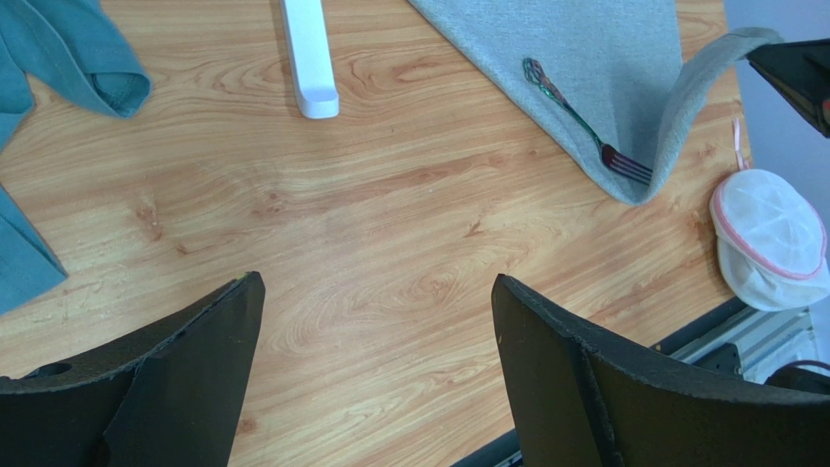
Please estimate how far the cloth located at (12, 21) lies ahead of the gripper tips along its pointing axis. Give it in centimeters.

Roughly 19.2 cm

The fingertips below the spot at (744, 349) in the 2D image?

No

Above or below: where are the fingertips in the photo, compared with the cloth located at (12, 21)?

Below

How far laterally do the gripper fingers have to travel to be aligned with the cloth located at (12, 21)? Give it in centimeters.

22.4 cm to the left

